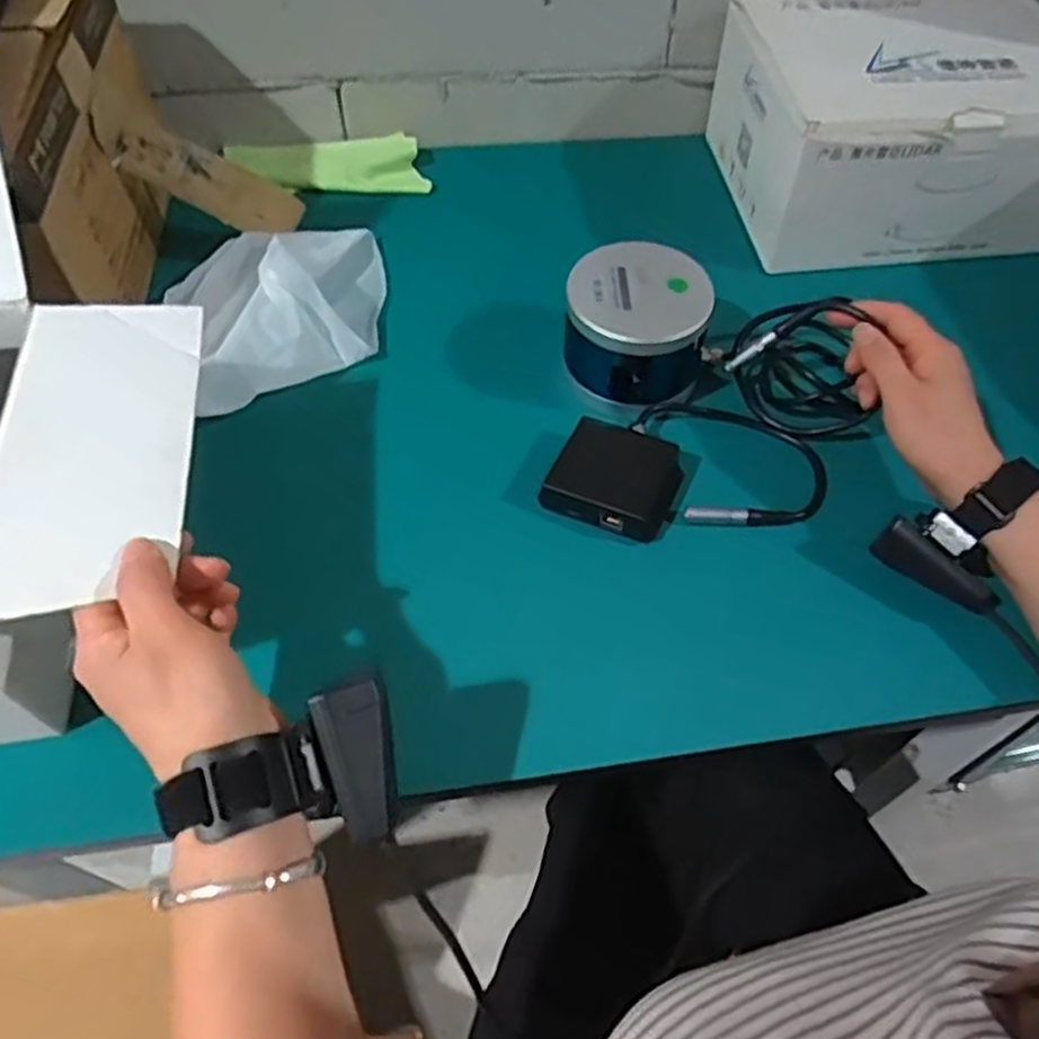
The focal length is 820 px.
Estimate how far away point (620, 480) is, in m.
0.527
